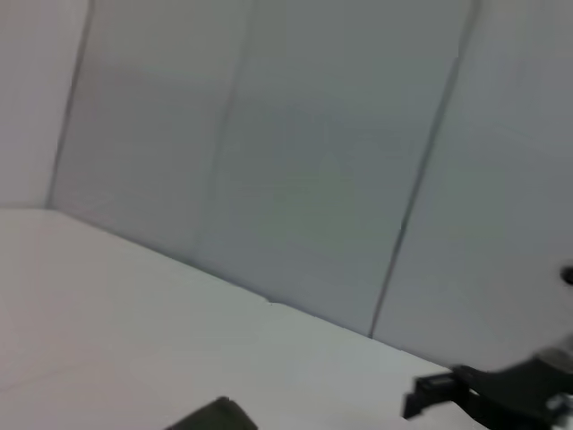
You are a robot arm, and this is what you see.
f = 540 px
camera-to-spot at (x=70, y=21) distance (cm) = 109
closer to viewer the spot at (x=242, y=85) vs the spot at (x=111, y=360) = spot at (x=111, y=360)
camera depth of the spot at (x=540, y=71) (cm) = 79
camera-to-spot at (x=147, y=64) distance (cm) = 108
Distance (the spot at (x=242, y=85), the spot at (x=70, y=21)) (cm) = 39
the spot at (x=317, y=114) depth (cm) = 93
